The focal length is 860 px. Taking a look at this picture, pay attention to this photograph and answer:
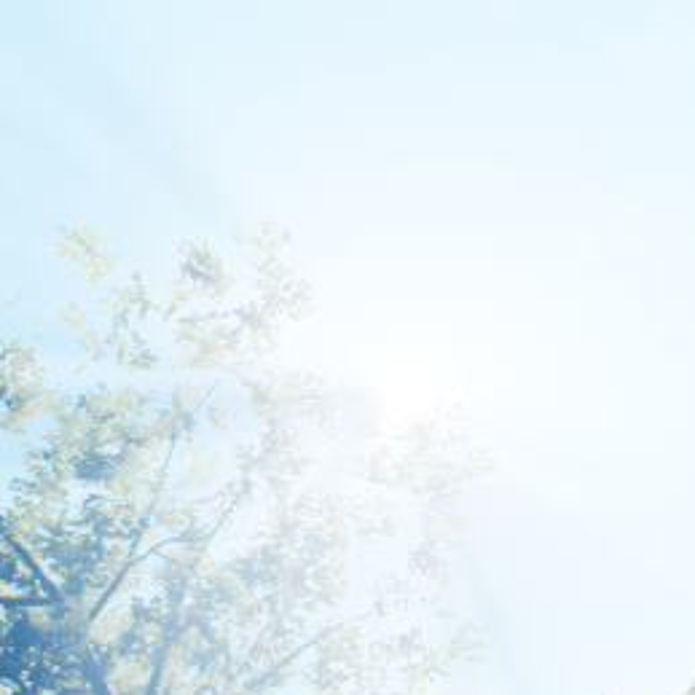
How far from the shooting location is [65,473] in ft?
64.3

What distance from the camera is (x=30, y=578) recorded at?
761 inches

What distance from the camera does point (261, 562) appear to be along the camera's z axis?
18.6m

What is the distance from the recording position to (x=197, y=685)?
23375 millimetres

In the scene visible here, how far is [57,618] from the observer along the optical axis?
17038 mm

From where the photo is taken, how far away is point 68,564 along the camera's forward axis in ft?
57.0
